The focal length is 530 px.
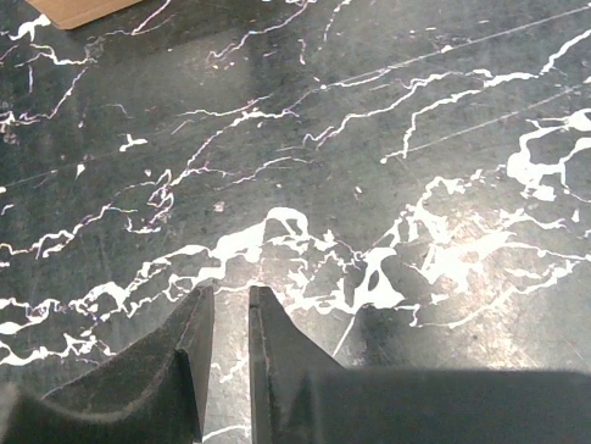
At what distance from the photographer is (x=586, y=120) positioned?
23.6 centimetres

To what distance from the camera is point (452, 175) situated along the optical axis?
0.245 m

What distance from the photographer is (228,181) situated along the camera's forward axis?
10.57 inches

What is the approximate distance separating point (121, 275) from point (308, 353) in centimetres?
20.5

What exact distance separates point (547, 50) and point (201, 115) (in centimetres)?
16.5

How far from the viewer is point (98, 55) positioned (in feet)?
0.968

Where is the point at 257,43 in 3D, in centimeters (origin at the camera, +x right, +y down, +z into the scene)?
(-2.0, -9.2, 27.4)

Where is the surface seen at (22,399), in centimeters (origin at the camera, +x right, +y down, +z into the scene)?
(-1.8, 1.2, 3.3)

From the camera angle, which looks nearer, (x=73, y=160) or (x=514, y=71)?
(x=514, y=71)

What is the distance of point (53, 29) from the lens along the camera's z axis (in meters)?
0.305

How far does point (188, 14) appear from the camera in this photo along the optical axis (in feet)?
0.936

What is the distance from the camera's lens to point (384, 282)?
0.246 m

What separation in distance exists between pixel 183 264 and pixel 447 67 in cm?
15.9

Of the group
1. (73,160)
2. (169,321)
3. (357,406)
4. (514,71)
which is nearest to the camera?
(357,406)

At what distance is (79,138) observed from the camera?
0.291 metres

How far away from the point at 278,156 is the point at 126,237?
0.304 ft

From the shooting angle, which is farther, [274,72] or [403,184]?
[274,72]

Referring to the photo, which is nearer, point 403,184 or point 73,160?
point 403,184

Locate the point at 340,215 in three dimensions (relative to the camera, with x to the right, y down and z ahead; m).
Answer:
(0.021, -0.003, 0.254)

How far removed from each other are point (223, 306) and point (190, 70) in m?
0.126

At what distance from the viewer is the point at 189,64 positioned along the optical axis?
0.923 ft

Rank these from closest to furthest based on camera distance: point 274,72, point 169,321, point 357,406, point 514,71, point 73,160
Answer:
1. point 357,406
2. point 169,321
3. point 514,71
4. point 274,72
5. point 73,160

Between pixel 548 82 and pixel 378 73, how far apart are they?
0.244 feet
